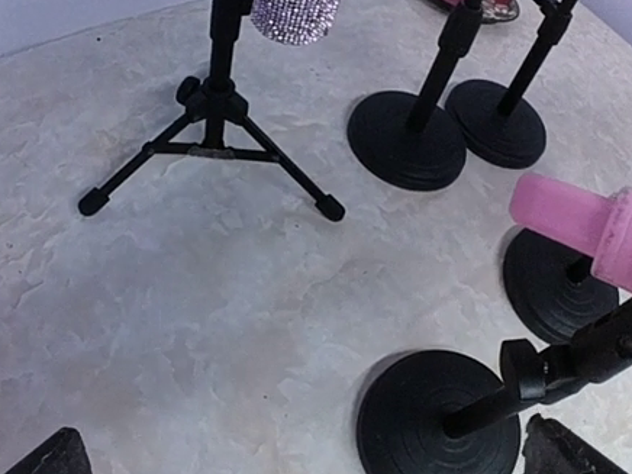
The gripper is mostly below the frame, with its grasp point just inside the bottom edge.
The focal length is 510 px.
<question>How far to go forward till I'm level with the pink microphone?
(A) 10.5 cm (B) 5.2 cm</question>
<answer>B</answer>
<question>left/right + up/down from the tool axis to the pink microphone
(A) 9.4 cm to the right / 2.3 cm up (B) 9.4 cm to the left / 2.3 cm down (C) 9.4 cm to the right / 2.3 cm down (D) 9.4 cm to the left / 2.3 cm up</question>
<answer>A</answer>
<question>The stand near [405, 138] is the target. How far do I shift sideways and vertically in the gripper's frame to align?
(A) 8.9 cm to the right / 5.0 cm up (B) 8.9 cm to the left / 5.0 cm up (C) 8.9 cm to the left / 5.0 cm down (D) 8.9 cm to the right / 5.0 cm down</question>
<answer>D</answer>
